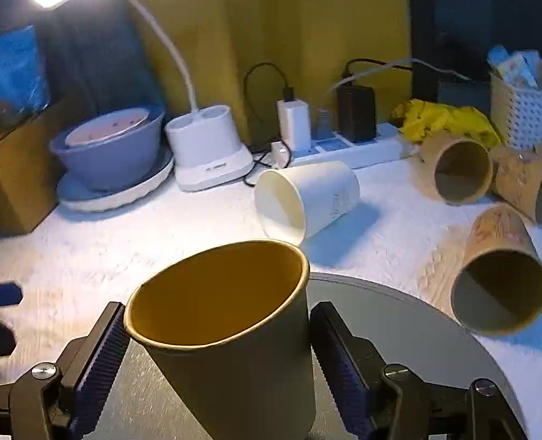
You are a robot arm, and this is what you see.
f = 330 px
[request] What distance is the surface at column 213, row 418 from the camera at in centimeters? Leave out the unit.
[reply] 9.9
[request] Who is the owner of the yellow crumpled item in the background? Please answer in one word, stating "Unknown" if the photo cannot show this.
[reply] Unknown
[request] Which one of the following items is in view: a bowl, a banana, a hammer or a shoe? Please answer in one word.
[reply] Bowl
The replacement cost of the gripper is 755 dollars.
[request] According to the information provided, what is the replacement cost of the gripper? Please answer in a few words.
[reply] 755 dollars
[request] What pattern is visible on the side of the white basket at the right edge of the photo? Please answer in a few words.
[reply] A pattern of repeated openings
